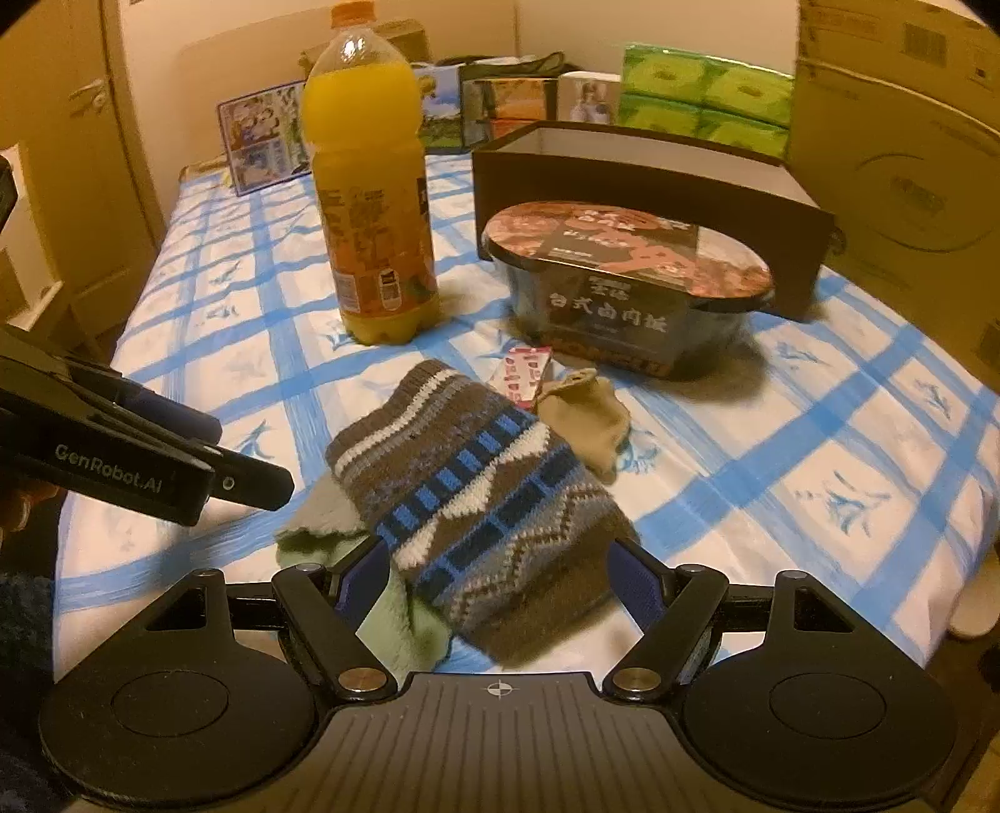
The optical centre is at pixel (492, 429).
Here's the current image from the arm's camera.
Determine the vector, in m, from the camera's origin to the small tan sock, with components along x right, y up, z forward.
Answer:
0.048, 0.014, 0.264
